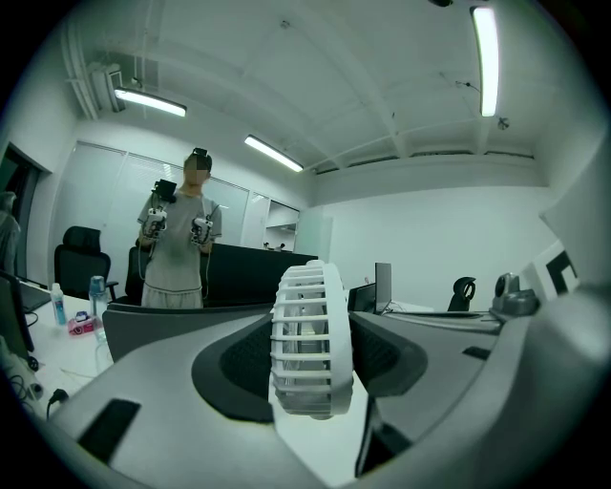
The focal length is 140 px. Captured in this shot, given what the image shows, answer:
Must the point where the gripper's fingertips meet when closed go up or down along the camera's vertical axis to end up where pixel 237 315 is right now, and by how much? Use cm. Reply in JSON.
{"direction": "down", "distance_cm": 17.2}

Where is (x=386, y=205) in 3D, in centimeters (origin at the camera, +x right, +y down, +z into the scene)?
(145.8, -68.9, 245.1)

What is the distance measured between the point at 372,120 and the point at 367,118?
11.1cm

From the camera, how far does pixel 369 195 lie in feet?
9.068

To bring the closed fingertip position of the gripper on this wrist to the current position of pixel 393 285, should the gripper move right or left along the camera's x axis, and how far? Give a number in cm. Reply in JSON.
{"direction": "right", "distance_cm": 144.1}

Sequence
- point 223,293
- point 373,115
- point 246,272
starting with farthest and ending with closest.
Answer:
point 373,115
point 246,272
point 223,293

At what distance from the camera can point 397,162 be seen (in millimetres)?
2393

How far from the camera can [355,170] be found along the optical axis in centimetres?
305.8

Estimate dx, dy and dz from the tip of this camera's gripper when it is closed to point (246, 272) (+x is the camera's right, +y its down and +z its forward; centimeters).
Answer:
(-26.9, 7.5, 47.1)

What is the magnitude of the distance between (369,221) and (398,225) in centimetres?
54.8

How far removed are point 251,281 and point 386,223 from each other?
8.235 feet

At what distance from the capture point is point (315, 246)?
3.036 m

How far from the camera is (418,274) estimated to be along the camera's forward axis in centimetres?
193.6

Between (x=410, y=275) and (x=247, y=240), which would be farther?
(x=247, y=240)

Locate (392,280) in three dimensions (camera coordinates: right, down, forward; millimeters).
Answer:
(1439, 639, 2196)

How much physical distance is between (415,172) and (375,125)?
44.15 inches

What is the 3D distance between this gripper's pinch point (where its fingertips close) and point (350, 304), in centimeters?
98.4

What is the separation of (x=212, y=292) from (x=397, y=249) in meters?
2.571

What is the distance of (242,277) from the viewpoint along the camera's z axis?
1.866ft

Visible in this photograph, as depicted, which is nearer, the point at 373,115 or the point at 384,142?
the point at 373,115

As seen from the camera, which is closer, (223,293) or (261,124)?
(223,293)

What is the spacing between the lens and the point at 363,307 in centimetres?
106.1

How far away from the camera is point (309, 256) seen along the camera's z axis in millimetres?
848

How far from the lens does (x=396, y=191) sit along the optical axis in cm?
237.5

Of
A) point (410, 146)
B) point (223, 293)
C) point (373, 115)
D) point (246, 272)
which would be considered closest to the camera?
point (223, 293)

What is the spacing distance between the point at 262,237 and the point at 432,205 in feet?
10.397

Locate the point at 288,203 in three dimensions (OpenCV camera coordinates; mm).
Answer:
(-455, -929, 3355)
